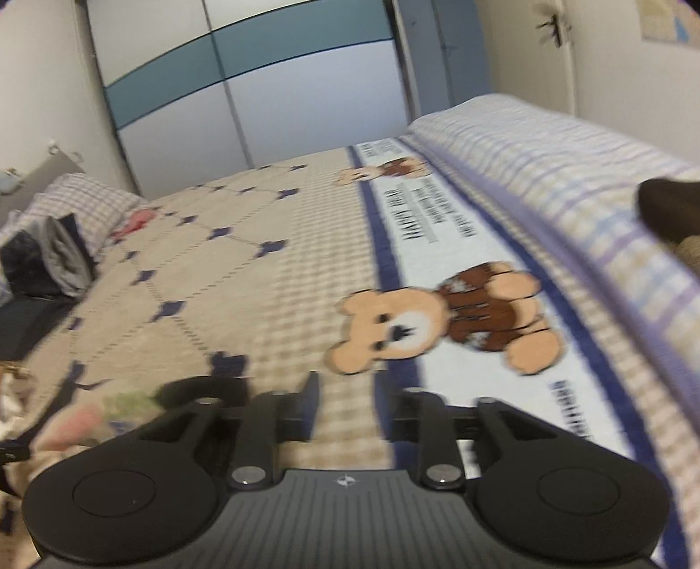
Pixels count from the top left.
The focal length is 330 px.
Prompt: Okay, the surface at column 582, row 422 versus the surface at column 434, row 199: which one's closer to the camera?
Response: surface at column 582, row 422

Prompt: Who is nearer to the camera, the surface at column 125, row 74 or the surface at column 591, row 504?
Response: surface at column 591, row 504

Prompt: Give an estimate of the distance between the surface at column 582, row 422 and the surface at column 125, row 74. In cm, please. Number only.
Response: 222.6

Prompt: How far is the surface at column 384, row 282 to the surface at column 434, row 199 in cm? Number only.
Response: 27.0

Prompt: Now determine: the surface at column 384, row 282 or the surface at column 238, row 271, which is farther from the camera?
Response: surface at column 238, row 271

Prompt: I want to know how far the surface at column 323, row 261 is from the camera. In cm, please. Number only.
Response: 49.3

